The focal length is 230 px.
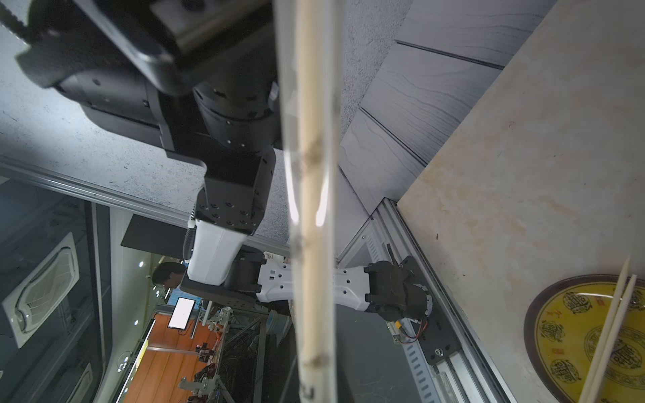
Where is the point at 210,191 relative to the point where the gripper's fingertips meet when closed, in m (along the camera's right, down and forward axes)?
(-0.091, -0.068, 0.094)

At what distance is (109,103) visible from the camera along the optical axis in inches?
5.55

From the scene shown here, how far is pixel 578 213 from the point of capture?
0.973ft

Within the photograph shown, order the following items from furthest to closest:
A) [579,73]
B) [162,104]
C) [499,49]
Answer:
[499,49] > [579,73] > [162,104]

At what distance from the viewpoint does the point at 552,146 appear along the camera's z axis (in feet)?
1.126

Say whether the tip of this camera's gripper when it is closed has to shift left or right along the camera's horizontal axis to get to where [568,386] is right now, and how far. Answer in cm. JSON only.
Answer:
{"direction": "right", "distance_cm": 28.7}

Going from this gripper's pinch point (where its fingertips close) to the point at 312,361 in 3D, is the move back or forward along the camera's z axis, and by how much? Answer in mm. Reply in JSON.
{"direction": "back", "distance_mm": 27}

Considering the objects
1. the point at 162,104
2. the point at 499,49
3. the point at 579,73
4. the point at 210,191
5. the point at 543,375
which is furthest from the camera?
the point at 499,49

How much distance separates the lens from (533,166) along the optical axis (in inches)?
14.06

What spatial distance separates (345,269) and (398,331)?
7.91 inches

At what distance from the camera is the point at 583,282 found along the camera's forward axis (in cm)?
26.9

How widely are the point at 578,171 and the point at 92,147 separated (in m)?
0.902

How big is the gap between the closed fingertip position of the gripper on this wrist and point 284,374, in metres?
2.718

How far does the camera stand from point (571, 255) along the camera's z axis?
29.2 cm

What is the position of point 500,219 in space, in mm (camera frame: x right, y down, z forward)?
(305, 9, 378)

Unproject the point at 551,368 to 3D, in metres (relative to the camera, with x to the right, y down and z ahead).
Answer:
(0.283, 0.174, 0.273)

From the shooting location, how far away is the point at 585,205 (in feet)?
0.963

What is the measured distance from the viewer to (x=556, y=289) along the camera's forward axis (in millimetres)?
287

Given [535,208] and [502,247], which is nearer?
[535,208]

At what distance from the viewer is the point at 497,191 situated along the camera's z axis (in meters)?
0.395

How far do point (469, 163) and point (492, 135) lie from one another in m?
0.058

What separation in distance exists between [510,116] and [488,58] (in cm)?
14.3

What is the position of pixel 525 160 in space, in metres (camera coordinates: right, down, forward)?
(0.340, -0.083, 0.371)

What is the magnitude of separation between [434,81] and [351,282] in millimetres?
437

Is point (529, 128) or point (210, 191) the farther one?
point (529, 128)

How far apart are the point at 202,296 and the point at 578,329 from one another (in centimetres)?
48.5

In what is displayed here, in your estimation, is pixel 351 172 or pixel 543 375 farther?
pixel 351 172
